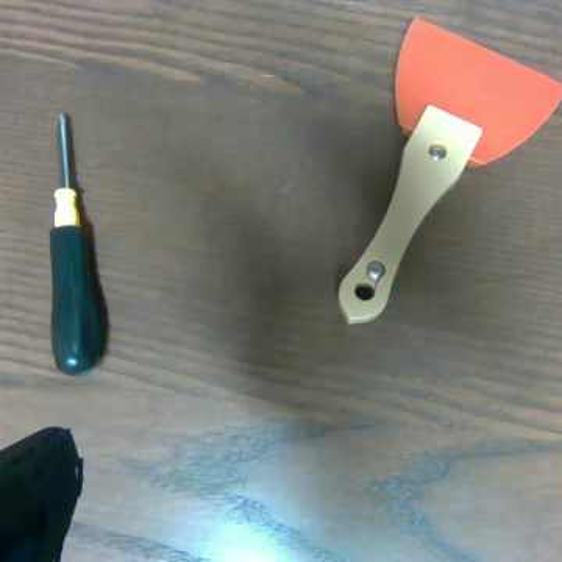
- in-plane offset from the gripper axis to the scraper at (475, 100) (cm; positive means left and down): [-8.5, -3.8]
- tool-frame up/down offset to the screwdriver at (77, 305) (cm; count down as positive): 4.9
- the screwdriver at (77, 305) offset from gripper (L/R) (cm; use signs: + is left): 12.5
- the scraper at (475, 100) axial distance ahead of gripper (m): 0.236
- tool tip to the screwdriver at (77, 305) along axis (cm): 15.0
